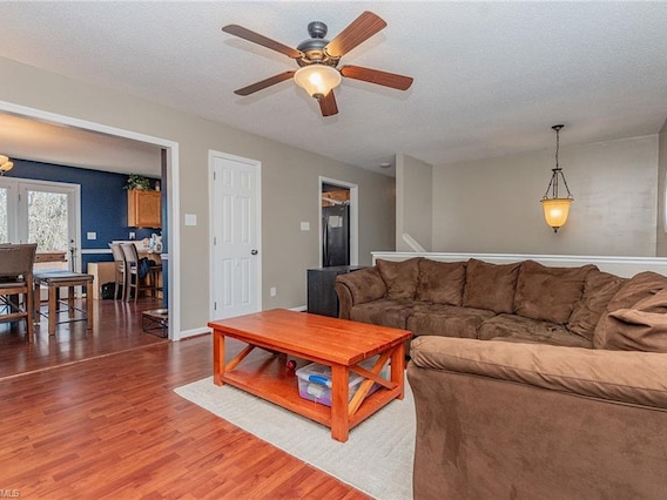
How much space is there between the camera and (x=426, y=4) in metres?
2.03

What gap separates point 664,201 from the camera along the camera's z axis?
12.9ft

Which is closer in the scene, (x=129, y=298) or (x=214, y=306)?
(x=214, y=306)

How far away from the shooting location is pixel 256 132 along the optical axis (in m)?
4.51

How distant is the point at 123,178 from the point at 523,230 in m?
7.49

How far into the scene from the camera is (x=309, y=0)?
204 centimetres

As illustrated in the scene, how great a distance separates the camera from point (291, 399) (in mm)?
2189

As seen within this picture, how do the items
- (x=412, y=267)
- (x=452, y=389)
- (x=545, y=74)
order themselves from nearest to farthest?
(x=452, y=389) → (x=545, y=74) → (x=412, y=267)

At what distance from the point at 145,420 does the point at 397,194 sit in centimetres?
432

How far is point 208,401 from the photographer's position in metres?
2.35

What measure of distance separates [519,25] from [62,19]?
2.85 metres

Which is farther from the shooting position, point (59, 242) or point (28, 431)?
point (59, 242)

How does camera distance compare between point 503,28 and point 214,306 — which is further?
point 214,306

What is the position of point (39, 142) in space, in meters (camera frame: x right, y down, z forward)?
(-4.10, -1.50, 5.15)

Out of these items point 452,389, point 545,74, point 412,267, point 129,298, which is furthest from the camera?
point 129,298

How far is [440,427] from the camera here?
1.15 m

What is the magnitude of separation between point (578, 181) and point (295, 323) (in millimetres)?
4621

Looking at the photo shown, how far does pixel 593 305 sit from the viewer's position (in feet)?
8.11

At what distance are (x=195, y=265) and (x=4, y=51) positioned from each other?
89.6 inches

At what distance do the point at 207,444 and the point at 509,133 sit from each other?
178 inches

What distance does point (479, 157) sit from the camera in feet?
18.6

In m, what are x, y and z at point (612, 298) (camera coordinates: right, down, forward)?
(1.84, 0.32, 2.30)

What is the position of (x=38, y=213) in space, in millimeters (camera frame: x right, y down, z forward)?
(-5118, -642, 6406)
